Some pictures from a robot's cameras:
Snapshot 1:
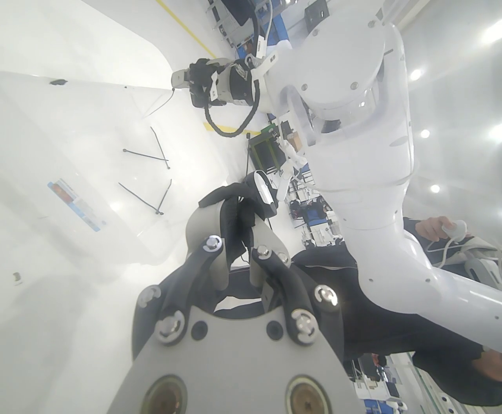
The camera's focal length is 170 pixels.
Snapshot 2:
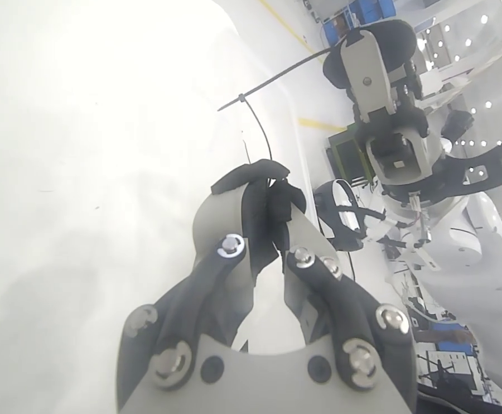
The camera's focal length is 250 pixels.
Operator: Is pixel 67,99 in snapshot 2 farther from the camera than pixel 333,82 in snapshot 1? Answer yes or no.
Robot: yes
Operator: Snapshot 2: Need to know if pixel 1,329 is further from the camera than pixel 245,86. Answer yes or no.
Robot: no
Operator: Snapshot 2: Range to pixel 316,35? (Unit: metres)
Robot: 4.52
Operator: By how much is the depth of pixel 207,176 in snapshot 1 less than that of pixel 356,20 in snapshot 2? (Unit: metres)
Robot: 4.53
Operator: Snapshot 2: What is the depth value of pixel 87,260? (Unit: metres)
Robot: 0.23
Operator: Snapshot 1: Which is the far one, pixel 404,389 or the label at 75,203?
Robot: pixel 404,389
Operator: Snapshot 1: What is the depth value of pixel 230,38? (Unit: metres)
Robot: 4.49
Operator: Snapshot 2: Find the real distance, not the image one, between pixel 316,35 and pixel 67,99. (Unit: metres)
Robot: 5.54
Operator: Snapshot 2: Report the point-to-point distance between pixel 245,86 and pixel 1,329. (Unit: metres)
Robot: 0.52
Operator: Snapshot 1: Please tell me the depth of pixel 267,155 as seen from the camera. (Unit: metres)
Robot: 3.26
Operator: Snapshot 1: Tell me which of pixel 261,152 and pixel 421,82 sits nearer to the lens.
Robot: pixel 261,152
